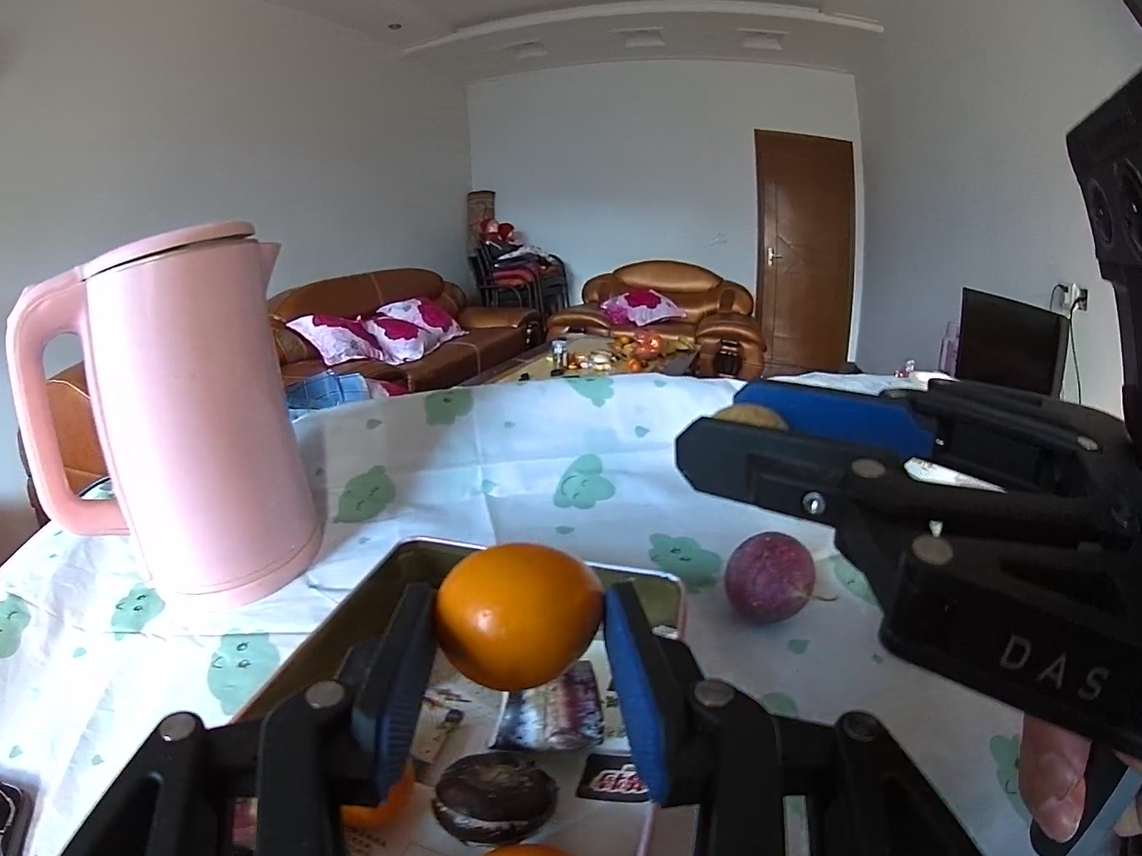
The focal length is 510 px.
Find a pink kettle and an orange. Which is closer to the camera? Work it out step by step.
Pink kettle: at (167, 314), depth ≈ 21.6 cm
Orange: at (518, 607), depth ≈ 10.4 cm
Comparison: 10.4 < 21.6
Closer: orange
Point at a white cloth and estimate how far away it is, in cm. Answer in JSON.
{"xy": [384, 475], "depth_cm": 40.9}
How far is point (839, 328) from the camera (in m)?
3.617
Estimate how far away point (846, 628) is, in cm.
23.8
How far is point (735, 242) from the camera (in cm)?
367.4
